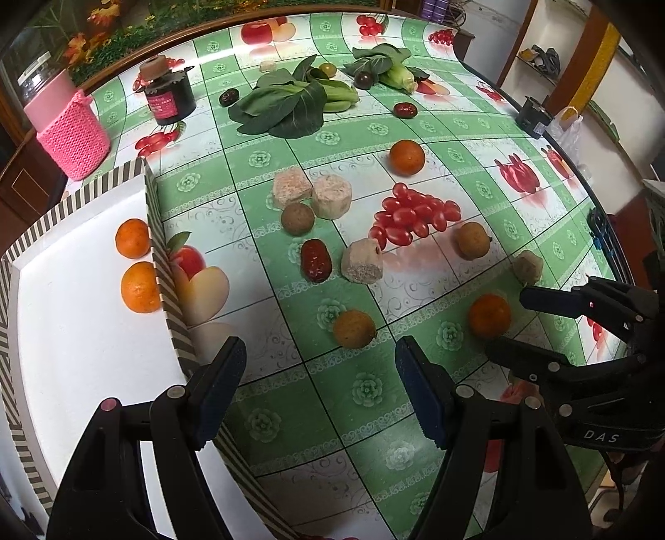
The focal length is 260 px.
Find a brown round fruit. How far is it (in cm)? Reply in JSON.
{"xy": [297, 218], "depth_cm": 16.6}
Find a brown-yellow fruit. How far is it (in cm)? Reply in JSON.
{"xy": [354, 329], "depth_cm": 14.0}
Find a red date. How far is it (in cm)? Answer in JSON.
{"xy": [315, 261], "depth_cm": 15.8}
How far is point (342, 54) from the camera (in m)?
0.319
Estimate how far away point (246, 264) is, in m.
0.170
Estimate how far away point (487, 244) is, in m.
0.162
